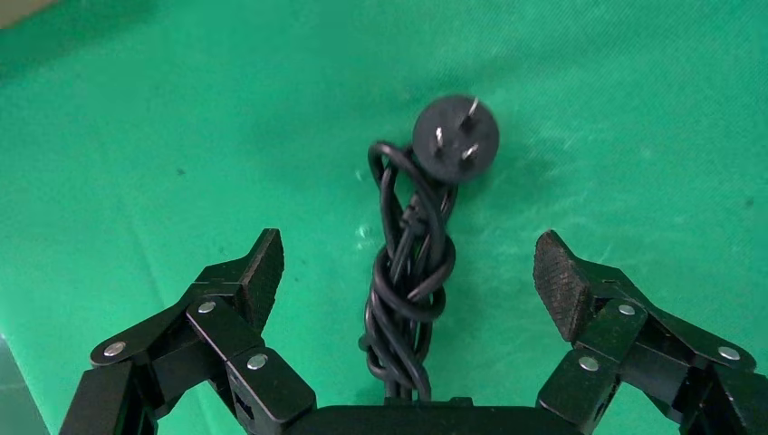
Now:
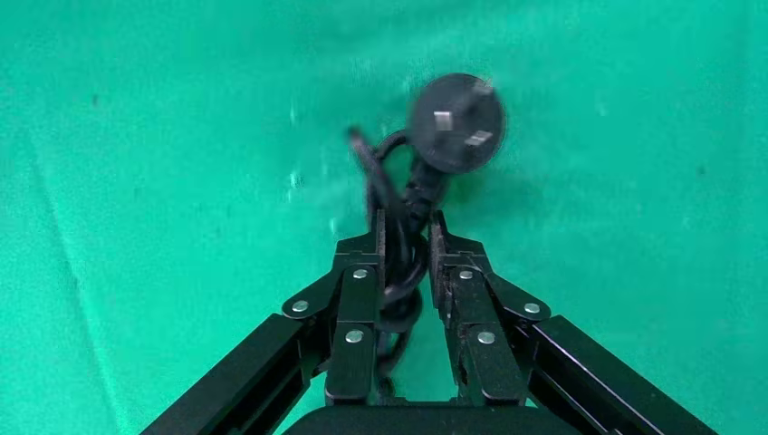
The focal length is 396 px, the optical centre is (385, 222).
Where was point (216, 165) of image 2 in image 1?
[290, 219]
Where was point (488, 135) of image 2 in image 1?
moved
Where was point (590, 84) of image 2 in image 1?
[635, 134]
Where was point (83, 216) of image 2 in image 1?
[173, 266]
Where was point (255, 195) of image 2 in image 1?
[325, 244]
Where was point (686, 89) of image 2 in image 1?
[730, 134]
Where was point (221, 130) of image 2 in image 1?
[293, 189]
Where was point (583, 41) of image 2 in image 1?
[627, 95]
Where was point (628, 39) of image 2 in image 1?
[670, 92]
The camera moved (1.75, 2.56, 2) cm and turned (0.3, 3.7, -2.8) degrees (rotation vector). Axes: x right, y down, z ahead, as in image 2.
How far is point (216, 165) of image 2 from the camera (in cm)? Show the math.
Same point in image 1: (290, 219)
Lens distortion: small
Without the rotation = (290, 219) rotated by (-0.3, -3.7, 2.8) degrees = (263, 216)
Disparity in y = 216 - 165 = 51 px
Pixels from centre = 216 - 222 = -6 px
Depth = (focal length * move down - pixels from centre * move ahead) / disparity = (396 * 2.56 - (-6) * 2) / 51 = (1013.76 - (-12)) / 51 = 1025.76 / 51 = 20.1 cm
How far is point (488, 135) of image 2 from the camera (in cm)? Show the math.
Same point in image 1: it moved, so can't triangulate
Depth: about 13.8 cm
